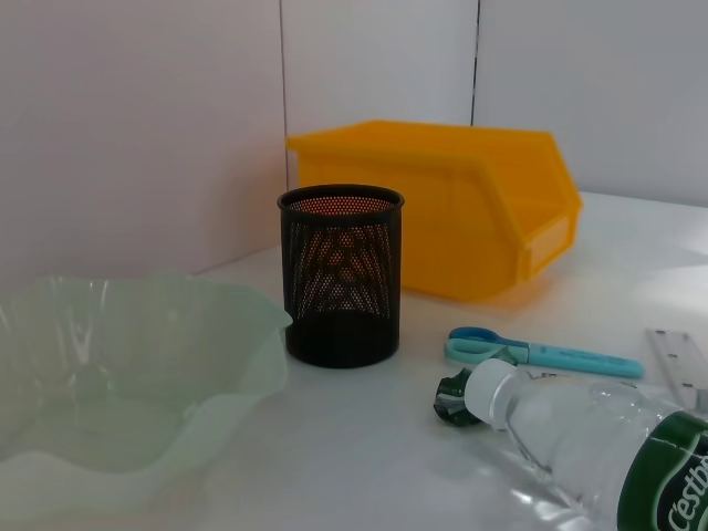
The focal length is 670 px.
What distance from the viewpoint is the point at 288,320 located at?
37.4 cm

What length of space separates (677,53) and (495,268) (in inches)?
19.37

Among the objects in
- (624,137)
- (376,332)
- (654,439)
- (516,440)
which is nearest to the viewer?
(654,439)

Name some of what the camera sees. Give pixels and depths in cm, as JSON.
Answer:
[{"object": "fruit plate", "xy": [222, 377], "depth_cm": 41.6}, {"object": "pen holder", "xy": [340, 278], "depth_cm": 41.0}, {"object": "scissors", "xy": [542, 354], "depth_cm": 43.1}, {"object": "bottle", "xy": [597, 444], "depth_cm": 26.8}]

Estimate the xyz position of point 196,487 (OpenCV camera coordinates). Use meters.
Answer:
(-0.071, 0.104, 0.321)

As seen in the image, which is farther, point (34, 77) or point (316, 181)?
point (316, 181)

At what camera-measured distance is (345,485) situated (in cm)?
32.2

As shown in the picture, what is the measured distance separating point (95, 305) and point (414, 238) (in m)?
0.240

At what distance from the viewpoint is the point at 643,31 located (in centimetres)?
82.1

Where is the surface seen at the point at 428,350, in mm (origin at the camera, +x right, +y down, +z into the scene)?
(55, 55, 454)

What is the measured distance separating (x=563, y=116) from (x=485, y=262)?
1.599ft

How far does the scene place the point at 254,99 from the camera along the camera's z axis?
23.58 inches

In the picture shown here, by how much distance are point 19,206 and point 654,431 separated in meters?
0.393

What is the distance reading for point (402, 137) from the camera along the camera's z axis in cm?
64.6

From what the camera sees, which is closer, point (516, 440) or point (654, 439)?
point (654, 439)

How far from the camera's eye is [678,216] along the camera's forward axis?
77.4cm

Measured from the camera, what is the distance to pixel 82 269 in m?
0.493

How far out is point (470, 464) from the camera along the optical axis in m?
0.337
